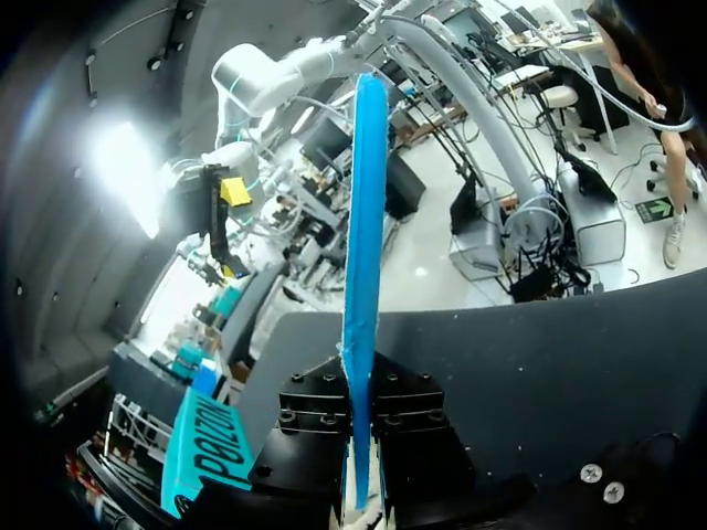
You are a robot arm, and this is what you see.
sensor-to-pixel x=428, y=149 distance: 119.3 in
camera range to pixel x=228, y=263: 10.4 in
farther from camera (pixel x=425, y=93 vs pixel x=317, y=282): pixel x=317, y=282
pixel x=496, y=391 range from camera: 6.0 in
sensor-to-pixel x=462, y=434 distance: 5.8 in
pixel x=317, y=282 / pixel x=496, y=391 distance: 104.8 in
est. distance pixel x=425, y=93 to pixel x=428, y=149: 117.2 in
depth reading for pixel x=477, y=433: 5.5 in
